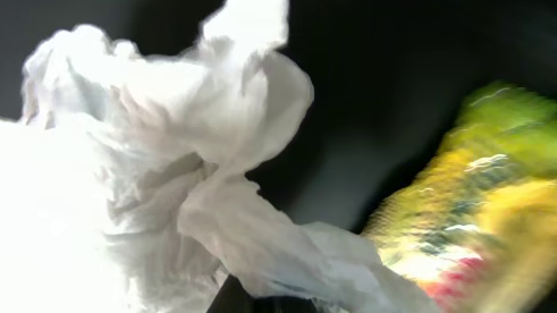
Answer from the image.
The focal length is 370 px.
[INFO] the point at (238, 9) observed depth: 10.7 centimetres
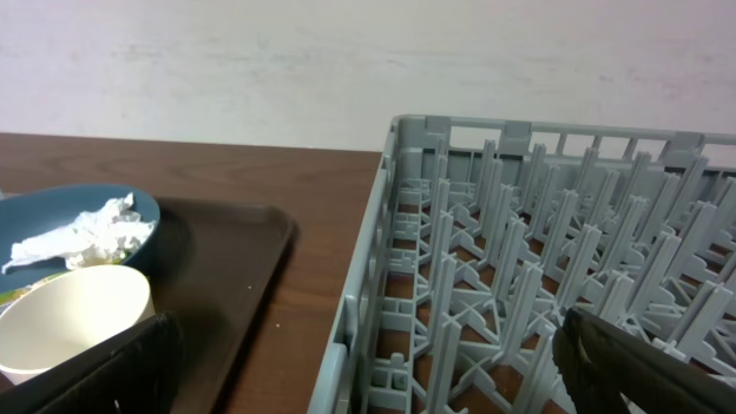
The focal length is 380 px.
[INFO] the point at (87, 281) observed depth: 23.0 centimetres
